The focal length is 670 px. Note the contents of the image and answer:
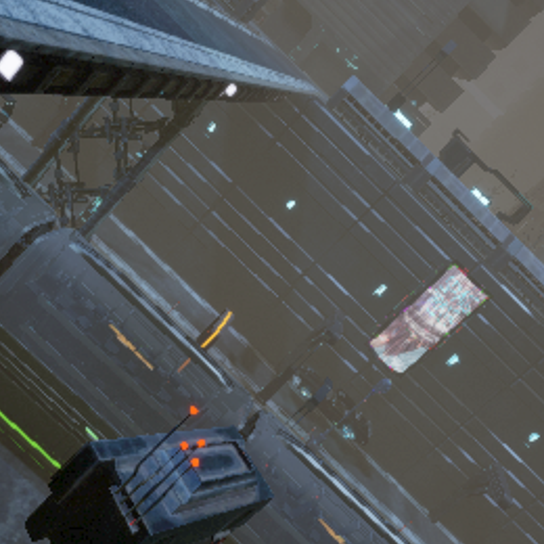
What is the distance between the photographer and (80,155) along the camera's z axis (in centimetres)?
3636

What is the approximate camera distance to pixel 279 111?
33924 millimetres

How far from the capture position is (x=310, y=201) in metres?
35.0

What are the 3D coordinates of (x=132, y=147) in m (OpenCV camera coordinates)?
(-7.30, -6.60, 35.57)

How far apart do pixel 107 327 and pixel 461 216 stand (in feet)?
69.9

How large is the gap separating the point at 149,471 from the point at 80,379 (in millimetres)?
12872

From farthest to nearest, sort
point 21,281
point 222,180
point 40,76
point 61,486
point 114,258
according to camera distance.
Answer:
point 222,180 > point 114,258 > point 21,281 > point 40,76 > point 61,486

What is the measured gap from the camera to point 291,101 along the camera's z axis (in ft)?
111

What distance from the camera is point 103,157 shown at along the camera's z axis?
36.2 m

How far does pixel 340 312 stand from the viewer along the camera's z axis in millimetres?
35579

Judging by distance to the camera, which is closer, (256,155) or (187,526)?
(187,526)

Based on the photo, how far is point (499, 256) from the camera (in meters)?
34.3

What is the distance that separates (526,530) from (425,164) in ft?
69.9

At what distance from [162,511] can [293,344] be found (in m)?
29.9

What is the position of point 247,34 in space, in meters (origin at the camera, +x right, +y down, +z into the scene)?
(-1.03, -10.60, 29.79)

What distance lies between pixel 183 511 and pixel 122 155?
53.4 feet

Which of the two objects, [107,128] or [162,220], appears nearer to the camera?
[107,128]

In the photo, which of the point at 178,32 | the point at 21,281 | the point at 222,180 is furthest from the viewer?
the point at 222,180

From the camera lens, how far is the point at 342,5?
4264 cm

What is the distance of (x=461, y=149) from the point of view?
35.6 metres

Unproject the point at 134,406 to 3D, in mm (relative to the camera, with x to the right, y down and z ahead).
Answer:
(-4496, 4447, 22345)

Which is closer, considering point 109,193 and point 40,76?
point 40,76

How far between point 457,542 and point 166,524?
35.0m
